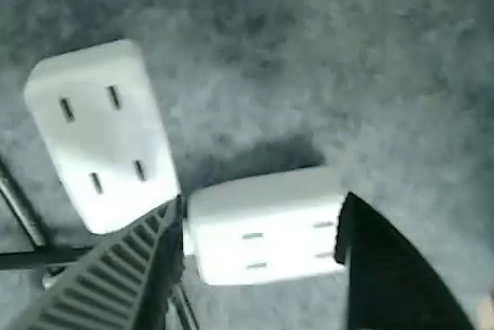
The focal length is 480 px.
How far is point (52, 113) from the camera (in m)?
0.144
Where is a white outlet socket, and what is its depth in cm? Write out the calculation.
Location: (262, 236)
Edges: (258, 176), (274, 282)
Apparent span = √((274 - 258)² + (282 - 176)²) = 107 px
Physical span ≈ 3.8 cm
Depth = focal length × physical span / apparent span = 480 × 3.8 / 107 = 17.0 cm
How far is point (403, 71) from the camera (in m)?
0.155
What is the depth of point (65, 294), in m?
0.090
